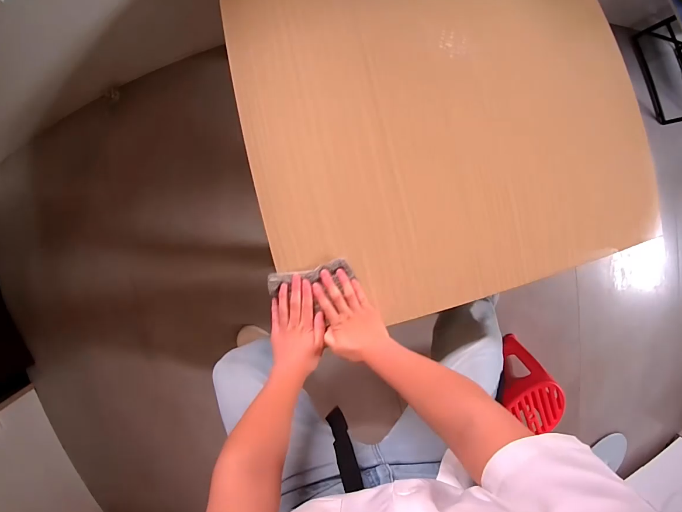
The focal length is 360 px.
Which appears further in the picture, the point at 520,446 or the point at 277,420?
the point at 277,420

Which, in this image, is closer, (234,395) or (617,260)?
(234,395)

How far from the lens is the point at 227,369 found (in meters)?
0.639

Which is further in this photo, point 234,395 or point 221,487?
point 234,395

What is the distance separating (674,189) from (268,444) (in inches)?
73.46

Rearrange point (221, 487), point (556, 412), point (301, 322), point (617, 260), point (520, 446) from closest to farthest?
point (520, 446)
point (221, 487)
point (301, 322)
point (556, 412)
point (617, 260)

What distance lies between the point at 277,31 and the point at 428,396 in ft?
2.006

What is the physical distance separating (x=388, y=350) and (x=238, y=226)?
706 millimetres

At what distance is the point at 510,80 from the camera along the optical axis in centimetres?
56.7

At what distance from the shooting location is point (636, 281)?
1.134 metres

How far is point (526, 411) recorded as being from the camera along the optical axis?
0.877 m

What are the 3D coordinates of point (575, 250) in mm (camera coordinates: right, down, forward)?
(462, -16, 600)

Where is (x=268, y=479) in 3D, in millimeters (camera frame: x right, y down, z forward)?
(-76, 224, 308)

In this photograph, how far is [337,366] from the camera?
113.1 centimetres

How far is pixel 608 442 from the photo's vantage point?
115.2cm

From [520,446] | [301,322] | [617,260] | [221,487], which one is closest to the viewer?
[520,446]

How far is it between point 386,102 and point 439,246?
0.854ft

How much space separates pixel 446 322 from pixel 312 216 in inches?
18.76

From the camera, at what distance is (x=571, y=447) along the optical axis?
0.712 feet

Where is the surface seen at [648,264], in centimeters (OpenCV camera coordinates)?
(133.6, 1.6, 114.1)

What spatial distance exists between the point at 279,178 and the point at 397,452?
0.469 meters

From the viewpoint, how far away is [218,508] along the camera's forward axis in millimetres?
269

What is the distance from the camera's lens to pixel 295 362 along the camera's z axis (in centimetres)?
51.7
